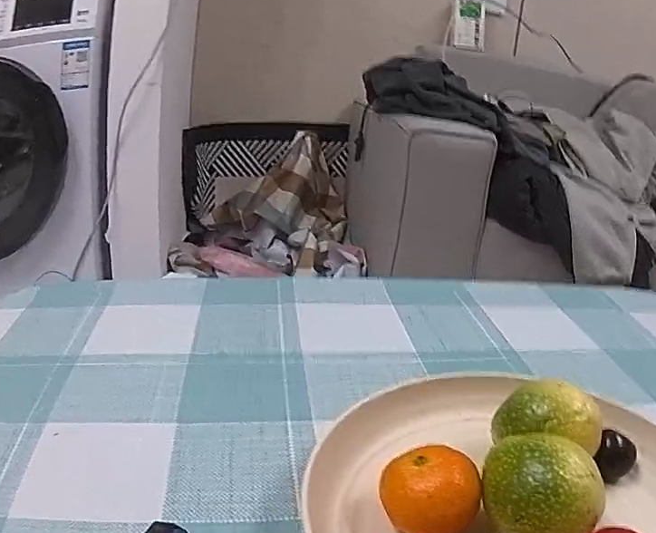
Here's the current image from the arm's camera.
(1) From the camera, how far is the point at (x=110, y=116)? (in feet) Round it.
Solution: 4 feet
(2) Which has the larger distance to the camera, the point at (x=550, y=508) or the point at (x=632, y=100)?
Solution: the point at (x=632, y=100)
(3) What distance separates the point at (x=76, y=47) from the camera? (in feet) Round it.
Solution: 4 feet
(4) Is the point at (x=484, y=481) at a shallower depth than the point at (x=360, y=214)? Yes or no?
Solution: yes
